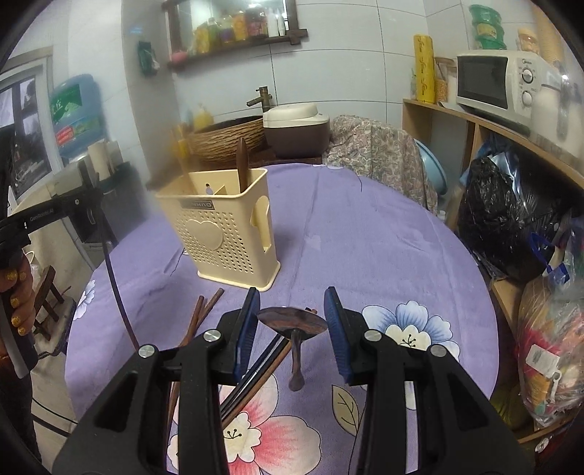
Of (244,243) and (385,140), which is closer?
(244,243)

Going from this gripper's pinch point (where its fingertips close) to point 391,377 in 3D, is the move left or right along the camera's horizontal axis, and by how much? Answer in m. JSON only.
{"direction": "right", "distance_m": 0.028}

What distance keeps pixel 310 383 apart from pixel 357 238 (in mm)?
248

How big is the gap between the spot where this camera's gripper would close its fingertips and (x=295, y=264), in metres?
0.214

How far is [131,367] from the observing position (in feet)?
0.165

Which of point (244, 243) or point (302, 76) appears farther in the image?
point (302, 76)

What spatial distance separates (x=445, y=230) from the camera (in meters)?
0.355

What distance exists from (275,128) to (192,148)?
1.296 feet

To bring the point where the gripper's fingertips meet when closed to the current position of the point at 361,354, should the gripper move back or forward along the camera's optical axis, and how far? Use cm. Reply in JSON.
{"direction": "back", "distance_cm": 6.0}

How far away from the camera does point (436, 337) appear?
8.28 inches

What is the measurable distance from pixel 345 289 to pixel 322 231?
0.439 feet

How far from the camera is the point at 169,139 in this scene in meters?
1.016

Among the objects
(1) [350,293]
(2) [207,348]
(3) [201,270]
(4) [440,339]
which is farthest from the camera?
(3) [201,270]

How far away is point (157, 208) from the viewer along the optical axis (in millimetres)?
1008

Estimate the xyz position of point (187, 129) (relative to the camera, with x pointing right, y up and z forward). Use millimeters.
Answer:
(-597, 607, 1077)

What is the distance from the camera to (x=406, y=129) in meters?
1.039

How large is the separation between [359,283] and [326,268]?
0.185 feet

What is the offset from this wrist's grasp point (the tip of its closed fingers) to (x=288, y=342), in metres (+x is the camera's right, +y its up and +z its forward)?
(-0.005, -0.085, 0.110)

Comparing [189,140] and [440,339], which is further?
[189,140]

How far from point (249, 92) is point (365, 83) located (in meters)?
0.615

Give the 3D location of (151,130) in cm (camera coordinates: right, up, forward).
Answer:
(-69.3, 52.4, 85.8)

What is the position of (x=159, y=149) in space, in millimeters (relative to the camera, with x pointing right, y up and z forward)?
(-677, 441, 938)

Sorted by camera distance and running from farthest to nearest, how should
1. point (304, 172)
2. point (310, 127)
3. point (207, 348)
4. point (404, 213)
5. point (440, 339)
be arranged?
point (310, 127) > point (304, 172) > point (404, 213) > point (440, 339) > point (207, 348)

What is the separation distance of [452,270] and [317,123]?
60.5 centimetres

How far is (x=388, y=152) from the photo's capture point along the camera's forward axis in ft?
2.359

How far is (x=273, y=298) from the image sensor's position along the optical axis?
29.7cm

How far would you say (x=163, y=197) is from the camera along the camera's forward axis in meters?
0.248
